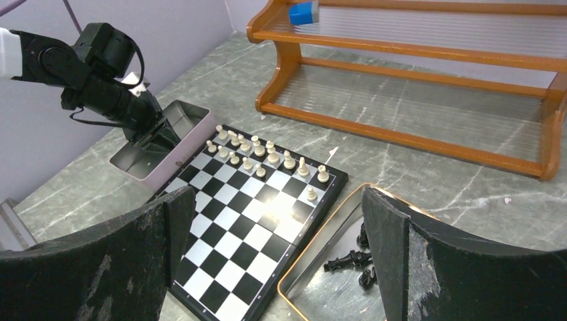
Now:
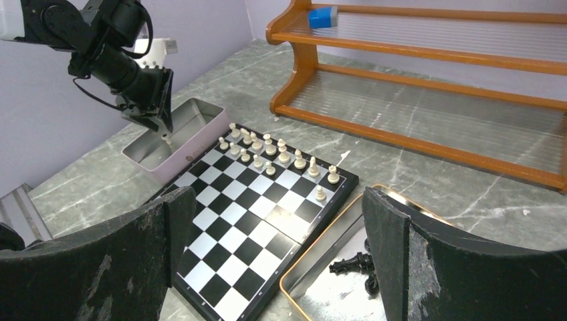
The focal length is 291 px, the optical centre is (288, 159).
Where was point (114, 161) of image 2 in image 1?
[101, 170]
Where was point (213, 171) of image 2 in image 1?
[203, 176]
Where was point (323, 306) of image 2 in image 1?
[320, 305]
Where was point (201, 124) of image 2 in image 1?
[188, 125]
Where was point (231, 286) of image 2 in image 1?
[230, 292]
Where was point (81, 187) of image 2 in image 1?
[69, 199]
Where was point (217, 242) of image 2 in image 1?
[213, 248]
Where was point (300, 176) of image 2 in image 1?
[290, 177]
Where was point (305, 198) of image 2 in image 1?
[296, 199]
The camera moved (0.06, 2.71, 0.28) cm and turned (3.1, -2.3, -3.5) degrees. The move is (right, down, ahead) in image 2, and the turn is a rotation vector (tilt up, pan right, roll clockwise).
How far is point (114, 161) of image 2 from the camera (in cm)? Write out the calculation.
Match in image 1: (101, 170)
Lens distortion: small
Corrected for the turn = (101, 170) rotated by (-3.1, 2.3, 3.5) degrees = (116, 174)
Shift in y = 174 − 161 = 13 px
Pixels from centre = 174 − 159 = 15 px
Depth = (focal length × move down − pixels from centre × move ahead) / shift = (291 × 2.71 − 15 × 0.28) / 13 = (788.61 − 4.2) / 13 = 784.41 / 13 = 60.3 cm
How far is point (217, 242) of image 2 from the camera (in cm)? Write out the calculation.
Match in image 1: (213, 248)
Lens distortion: small
Corrected for the turn = (213, 248) rotated by (-3.1, 2.3, 3.5) degrees = (218, 260)
Shift in y = 260 − 242 = 18 px
Pixels from centre = 260 − 159 = 101 px
Depth = (focal length × move down − pixels from centre × move ahead) / shift = (291 × 2.71 − 101 × 0.28) / 18 = (788.61 − 28.28) / 18 = 760.33 / 18 = 42.2 cm
